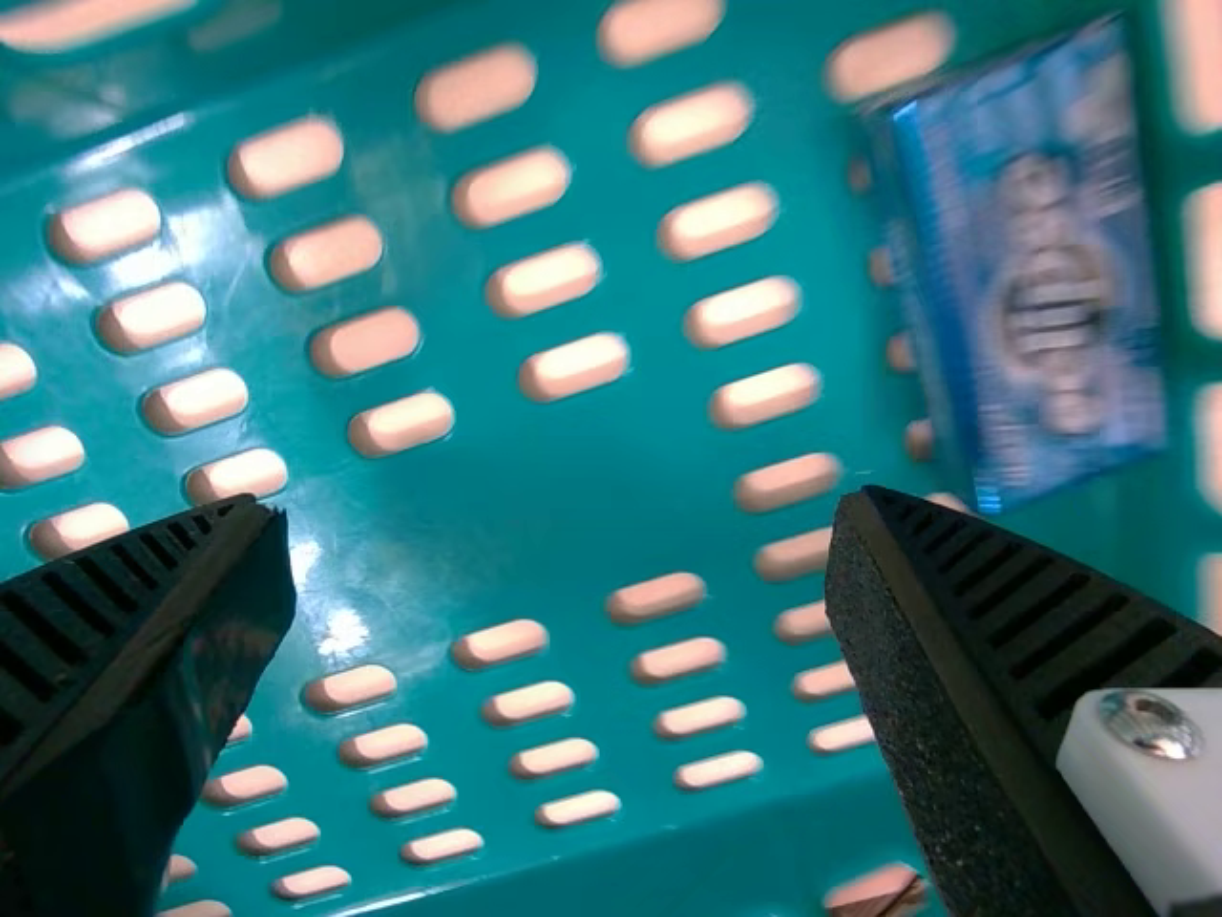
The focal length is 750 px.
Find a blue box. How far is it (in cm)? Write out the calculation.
Pixel: (1007, 170)
Endpoints: (992, 66), (1074, 480)
Apparent size = √((1074 − 992)² + (480 − 66)²) = 422 px
Actual size ≈ 7.6 cm
Depth = focal length × actual size / apparent size = 750 × 7.6 / 422 = 13.5 cm
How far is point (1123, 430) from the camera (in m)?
0.139
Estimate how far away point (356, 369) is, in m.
0.153
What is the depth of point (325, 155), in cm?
13.9
